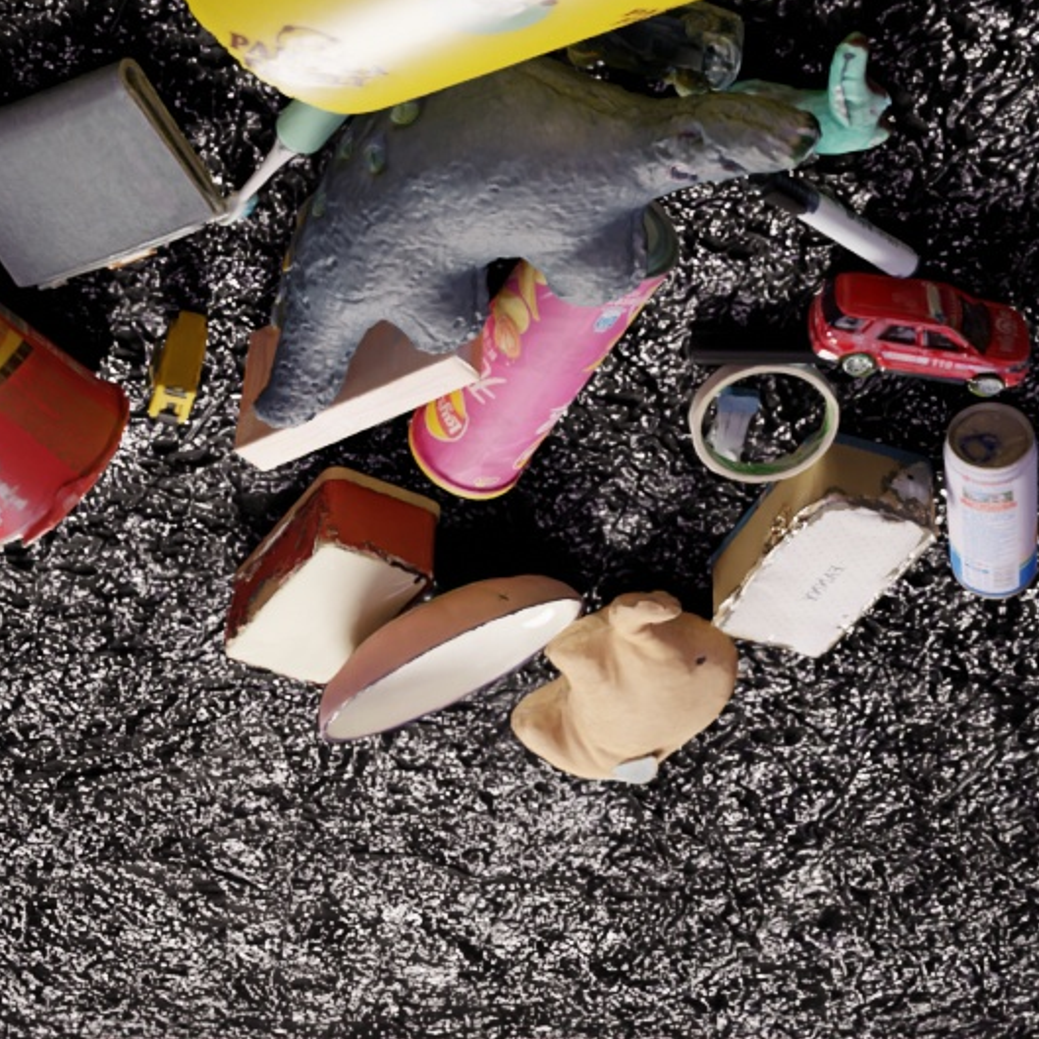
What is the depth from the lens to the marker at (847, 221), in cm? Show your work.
Edge pixels: (765, 176), (915, 273)
Real size across the line of sight ≈ 9.1 cm
Apparent size = √((915 − 765)² + (273 − 176)²) = 179 px
Focal length ≈ 1800 px
Depth = focal length × real size ÷ apparent size = 1800 × 9.1 ÷ 179 = 91.5 cm
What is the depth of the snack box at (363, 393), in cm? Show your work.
Edge pixels: (235, 453), (465, 357)
Real size across the line of sight ≈ 13.7 cm
Apparent size = √((465 − 235)² + (453 − 357)²) = 249 px
Depth = focal length × real size ÷ apparent size = 1800 × 13.7 ÷ 249 = 99.0 cm
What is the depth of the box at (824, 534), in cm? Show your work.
Edge pixels: (909, 453), (734, 637)
Real size across the line of sight ≈ 16.0 cm
Apparent size = √((909 − 734)² + (637 − 453)²) = 254 px
Depth = focal length × real size ÷ apparent size = 1800 × 16.0 ÷ 254 = 113.4 cm
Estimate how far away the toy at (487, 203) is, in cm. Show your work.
Edge pixels: (275, 343), (820, 128)
Real size across the line of sight ≈ 28.1 cm
Apparent size = √((820 − 275)² + (343 − 128)²) = 586 px
Depth = focal length × real size ÷ apparent size = 1800 × 28.1 ÷ 586 = 86.3 cm
